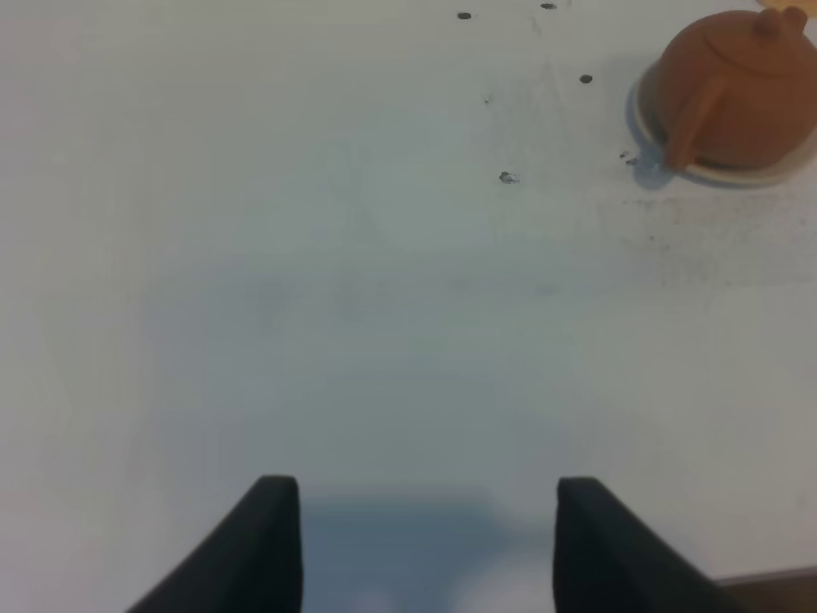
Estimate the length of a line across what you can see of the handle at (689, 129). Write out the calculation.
Real size ~ 5.2 cm
Endpoints: (671, 169), (714, 77)
Size in pixels = sqrt((714 - 671)**2 + (169 - 77)**2) = 102 px
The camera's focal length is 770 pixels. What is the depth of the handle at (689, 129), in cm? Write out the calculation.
Distance = focal length * real size / size in pixels = 770 * 5.2 / 102 = 39.3 cm
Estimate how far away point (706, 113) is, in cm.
40.9
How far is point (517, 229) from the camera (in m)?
0.42
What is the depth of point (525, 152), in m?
0.45
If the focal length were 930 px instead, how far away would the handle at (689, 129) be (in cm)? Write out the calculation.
Distance = focal length * real size / size in pixels = 930 * 5.2 / 102 = 47.4 cm
